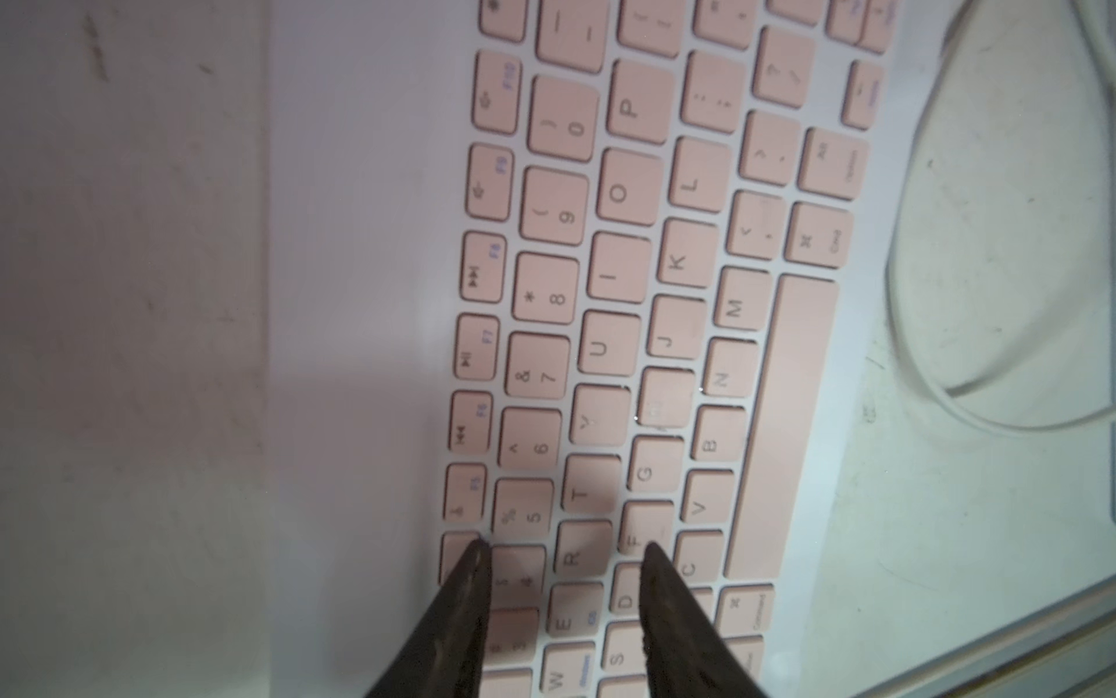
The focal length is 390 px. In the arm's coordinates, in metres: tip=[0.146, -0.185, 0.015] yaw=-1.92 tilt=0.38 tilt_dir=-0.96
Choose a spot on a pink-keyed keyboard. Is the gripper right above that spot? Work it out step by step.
Pink-keyed keyboard: pixel (610, 338)
Going straight down, the gripper lands at: (558, 555)
Offset right in the picture ≈ 0.013 m
Offset up in the picture ≈ 0.052 m
Picture right, in the arm's axes = (cos(yaw), sin(yaw)) = (cos(-1.92), sin(-1.92)) = (-0.342, -0.940)
Picture up, in the arm's axes = (-sin(yaw), cos(yaw)) = (0.940, -0.342)
Move = offset right × picture right + offset up × picture up = 0.013 × (-0.342, -0.940) + 0.052 × (0.940, -0.342) = (0.044, -0.030) m
Goal = tip + move = (0.146, -0.185) + (0.044, -0.030) = (0.190, -0.215) m
Distance to move = √(0.044² + (-0.030)²) = 0.053 m
Lined up (within 0.02 m)? 0.053 ≥ 0.02, so no
